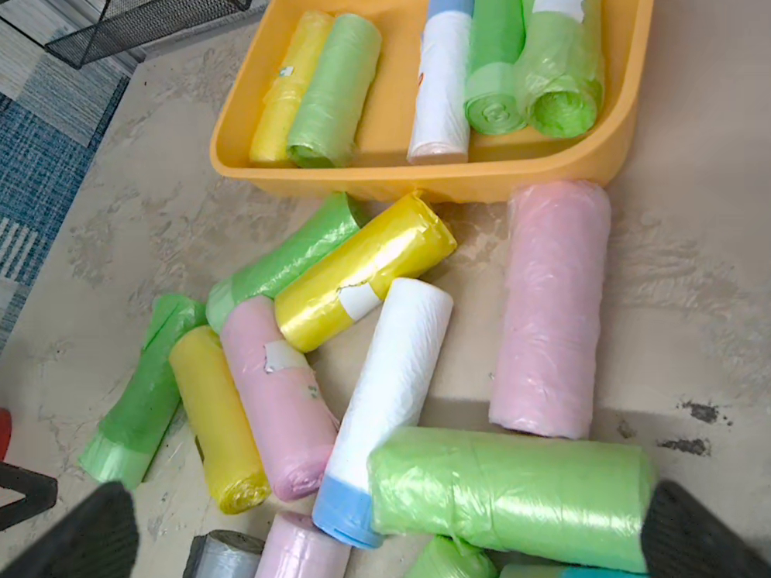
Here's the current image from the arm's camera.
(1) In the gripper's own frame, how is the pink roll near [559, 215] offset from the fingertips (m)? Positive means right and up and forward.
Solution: (0.096, -0.040, 0.208)
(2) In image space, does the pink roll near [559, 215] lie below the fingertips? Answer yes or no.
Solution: No.
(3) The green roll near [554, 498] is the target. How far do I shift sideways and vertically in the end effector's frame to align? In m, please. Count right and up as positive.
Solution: (0.076, -0.126)
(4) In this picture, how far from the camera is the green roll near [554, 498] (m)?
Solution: 0.243
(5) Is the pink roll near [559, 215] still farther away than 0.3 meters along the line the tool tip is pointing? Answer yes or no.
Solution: No.
